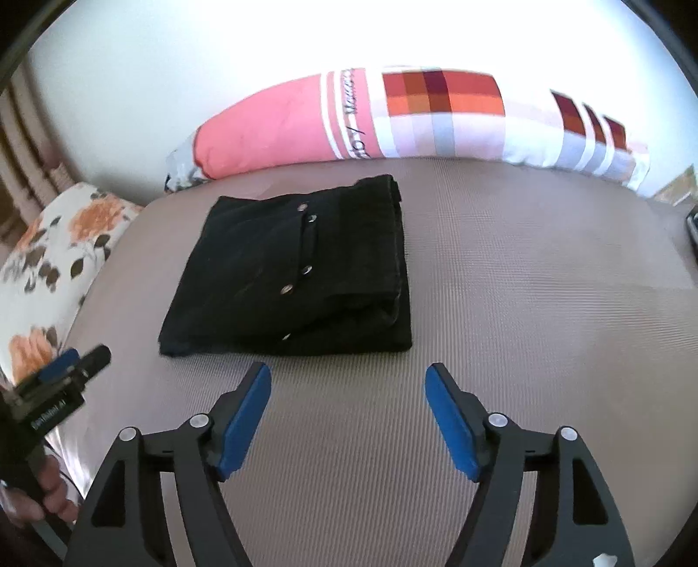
[request] Pixel (552,368) — depth?
[reply] 0.177 meters
[request] how far between pixel (422,221) and pixel (277,368)
[reply] 0.228 meters
[request] Along the viewing direction, how far away is pixel (302,209)?
[reply] 0.290 meters
[request] What is the distance between the camera and pixel (435,325)?
[reply] 0.225 meters
[request] How much larger is the depth of pixel (324,105) than that of pixel (277,368)?
[reply] 0.115 meters
